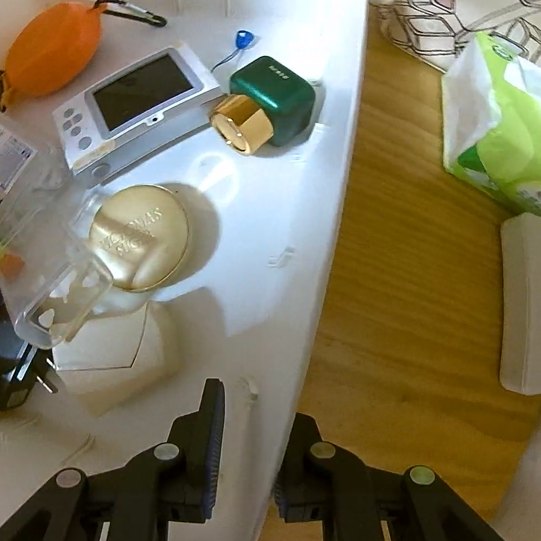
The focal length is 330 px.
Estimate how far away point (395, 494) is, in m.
0.061
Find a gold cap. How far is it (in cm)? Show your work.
Location: (139, 233)
Edges: (102, 260), (184, 210)
Size in the image = √((184 - 102)² + (260 - 210)²) = 96 px
Actual size ≈ 4.0 cm
Depth = focal length × actual size / size in the image = 330 × 4.0 / 96 = 13.8 cm
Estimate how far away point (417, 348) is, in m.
0.184
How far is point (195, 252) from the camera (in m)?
0.138
